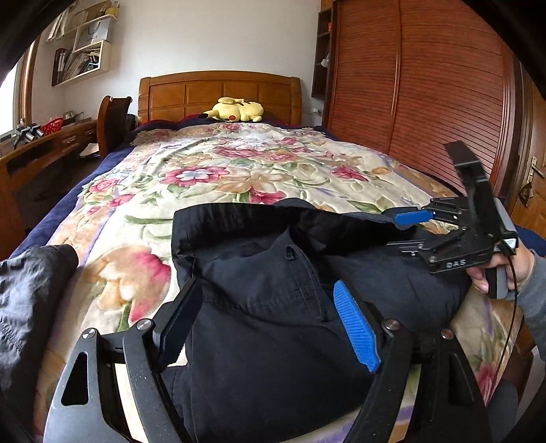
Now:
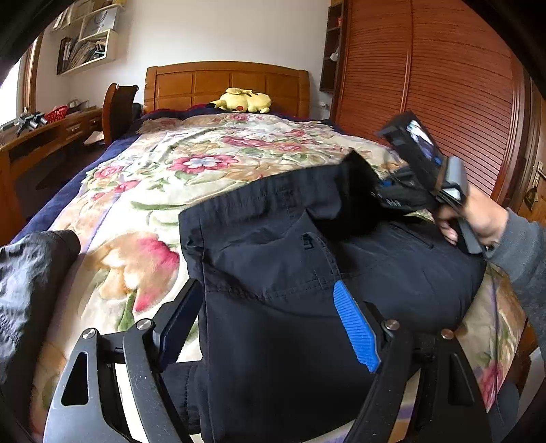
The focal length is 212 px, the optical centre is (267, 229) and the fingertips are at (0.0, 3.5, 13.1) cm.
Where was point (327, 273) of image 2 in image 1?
[308, 283]
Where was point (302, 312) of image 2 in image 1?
[281, 322]
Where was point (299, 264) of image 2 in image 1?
[282, 275]
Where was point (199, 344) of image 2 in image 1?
[185, 350]
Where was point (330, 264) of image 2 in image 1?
[310, 276]
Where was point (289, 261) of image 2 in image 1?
[273, 272]
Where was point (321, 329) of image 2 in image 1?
[302, 337]
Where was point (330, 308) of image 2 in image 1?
[312, 317]
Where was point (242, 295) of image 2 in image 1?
[227, 306]
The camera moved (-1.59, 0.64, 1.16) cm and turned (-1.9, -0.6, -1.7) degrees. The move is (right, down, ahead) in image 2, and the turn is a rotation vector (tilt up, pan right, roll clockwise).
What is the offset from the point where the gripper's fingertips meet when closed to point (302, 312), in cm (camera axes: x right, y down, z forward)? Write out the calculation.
Match in image 1: (281, 322)
Lens distortion: small
Without the rotation = (281, 322) rotated by (1.9, 0.6, 1.7) degrees = (280, 314)
Shift in x = 280 - 302 = -22 px
Pixels from centre = 280 - 267 = 13 px
Depth = (focal length * move right - pixels from centre * move ahead) / shift = (212 * (-1.59) - 13 * 1.16) / (-22) = (-337.08 - 15.08) / (-22) = -352.16 / (-22) = 16.0 cm
Right of the camera ≈ 2.8 cm
Down from the camera ≈ 6.6 cm
From the fingertips = (right, down, depth) - fingertips = (2.8, 6.6, 16.0) - (0.0, 3.5, 13.1) = (2.8, 3.1, 2.9) cm
Would the fingertips close on that exact spot? no
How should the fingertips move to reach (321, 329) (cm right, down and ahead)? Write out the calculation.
Match in image 1: (302, 337)
Lens distortion: too large to triangulate
Estimated depth ≈ 14.2 cm
Right of the camera ≈ 4.0 cm
Down from the camera ≈ 7.4 cm
From the fingertips = (right, down, depth) - fingertips = (4.0, 7.4, 14.2) - (0.0, 3.5, 13.1) = (4.0, 3.9, 1.1) cm
Would the fingertips close on that exact spot? no
